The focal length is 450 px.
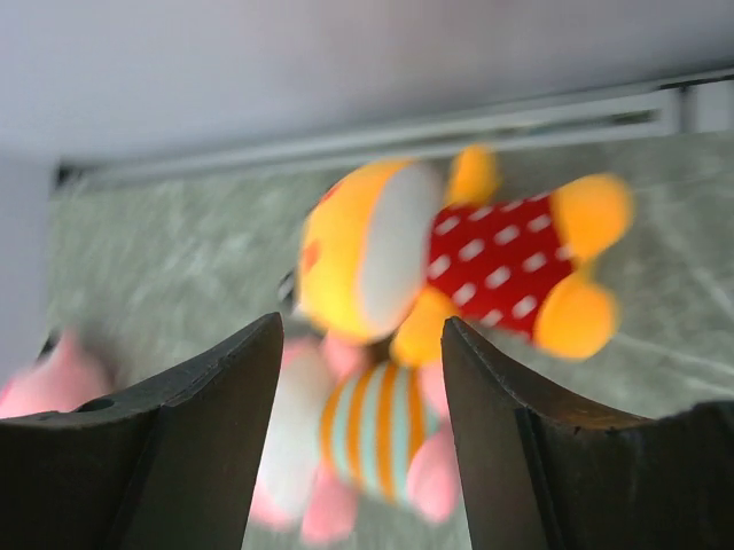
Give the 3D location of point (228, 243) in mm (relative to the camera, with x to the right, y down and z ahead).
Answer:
(-133, -26, 409)

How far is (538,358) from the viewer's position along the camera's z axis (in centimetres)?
29.1

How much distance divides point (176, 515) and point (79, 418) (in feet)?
0.076

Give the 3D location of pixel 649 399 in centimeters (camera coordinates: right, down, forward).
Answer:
(16.1, 7.5, 26.3)

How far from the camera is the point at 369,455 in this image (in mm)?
262

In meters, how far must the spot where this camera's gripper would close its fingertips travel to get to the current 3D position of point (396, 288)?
0.106

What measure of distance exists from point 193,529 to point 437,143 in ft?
0.993

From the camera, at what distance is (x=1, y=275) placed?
0.489 meters

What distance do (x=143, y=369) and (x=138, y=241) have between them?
131 mm

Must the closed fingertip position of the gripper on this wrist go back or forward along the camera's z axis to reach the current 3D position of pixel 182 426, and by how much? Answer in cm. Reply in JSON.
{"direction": "back", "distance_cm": 7.4}

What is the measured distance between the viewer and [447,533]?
0.310m

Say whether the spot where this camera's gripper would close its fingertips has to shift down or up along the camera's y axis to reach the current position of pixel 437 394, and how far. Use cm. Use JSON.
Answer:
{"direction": "down", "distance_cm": 5.1}

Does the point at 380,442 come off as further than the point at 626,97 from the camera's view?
No

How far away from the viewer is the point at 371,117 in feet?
1.221

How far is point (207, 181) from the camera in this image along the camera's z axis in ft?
1.391

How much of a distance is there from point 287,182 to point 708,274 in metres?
0.306

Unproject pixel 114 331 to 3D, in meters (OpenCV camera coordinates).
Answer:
(-0.277, 0.063, 0.473)

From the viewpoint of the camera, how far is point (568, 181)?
0.947 feet

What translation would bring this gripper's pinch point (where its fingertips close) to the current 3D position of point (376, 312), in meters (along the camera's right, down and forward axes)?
(0.006, 0.004, 0.105)

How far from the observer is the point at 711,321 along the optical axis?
0.827 ft

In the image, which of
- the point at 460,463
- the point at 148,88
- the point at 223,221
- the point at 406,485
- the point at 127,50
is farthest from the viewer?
the point at 223,221

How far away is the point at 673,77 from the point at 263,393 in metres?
0.310

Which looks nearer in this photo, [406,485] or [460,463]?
[460,463]

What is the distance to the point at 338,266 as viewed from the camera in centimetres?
26.0

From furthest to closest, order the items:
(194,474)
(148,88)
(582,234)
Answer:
(148,88), (582,234), (194,474)

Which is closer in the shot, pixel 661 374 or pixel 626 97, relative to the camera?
pixel 661 374

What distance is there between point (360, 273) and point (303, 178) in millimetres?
158
